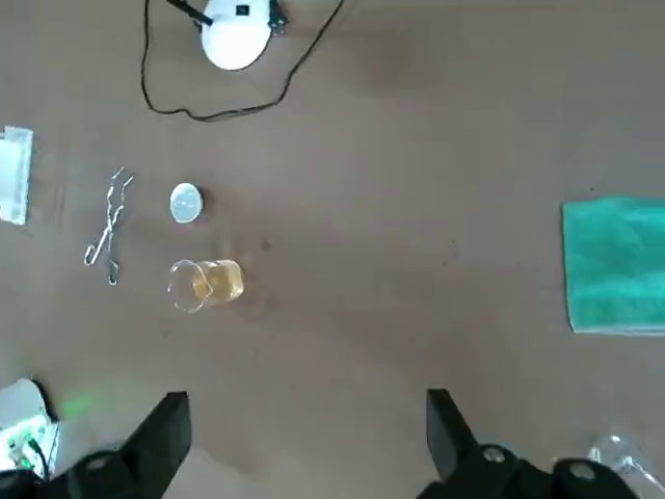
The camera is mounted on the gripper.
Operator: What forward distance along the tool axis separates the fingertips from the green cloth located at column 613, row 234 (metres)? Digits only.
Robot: 0.278
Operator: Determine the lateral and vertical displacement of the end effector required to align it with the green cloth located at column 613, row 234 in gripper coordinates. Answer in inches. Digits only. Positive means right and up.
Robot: (12.0, 1.6)
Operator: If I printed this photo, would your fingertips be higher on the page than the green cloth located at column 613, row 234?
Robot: no
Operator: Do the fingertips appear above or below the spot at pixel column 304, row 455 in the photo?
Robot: above
